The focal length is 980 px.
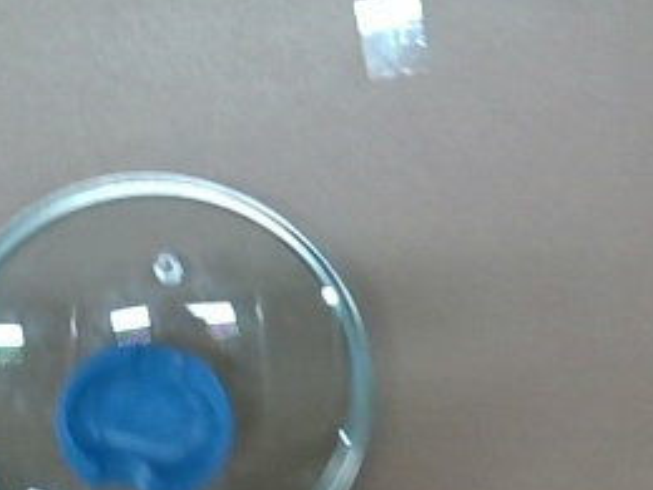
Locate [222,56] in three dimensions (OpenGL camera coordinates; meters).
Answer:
(-0.040, 0.071, -0.378)

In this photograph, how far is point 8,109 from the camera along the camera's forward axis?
1.221 feet

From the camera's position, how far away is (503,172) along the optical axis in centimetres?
39.4

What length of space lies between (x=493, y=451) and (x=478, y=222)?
97 mm

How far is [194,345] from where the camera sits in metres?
0.384

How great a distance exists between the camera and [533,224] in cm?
39.8

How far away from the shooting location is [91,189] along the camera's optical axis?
1.235 feet

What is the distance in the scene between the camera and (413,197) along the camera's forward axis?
0.391 m

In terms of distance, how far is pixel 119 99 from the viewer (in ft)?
1.233

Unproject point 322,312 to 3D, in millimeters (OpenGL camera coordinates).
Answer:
(-1, -27, -387)

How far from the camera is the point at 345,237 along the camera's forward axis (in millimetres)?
390

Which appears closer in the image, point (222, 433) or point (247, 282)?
point (222, 433)

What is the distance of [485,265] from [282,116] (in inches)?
3.98

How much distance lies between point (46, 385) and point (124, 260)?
58 millimetres

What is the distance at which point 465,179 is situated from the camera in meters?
0.393

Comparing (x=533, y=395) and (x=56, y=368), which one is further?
(x=533, y=395)

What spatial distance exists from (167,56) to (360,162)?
0.275ft

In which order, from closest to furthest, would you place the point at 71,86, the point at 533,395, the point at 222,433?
the point at 222,433 < the point at 71,86 < the point at 533,395

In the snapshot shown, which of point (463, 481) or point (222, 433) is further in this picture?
point (463, 481)

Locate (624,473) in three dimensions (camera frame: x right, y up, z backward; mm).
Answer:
(129, -99, -413)

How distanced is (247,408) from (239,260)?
6.0 cm

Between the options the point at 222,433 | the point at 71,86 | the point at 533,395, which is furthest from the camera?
the point at 533,395

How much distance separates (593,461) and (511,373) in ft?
0.181
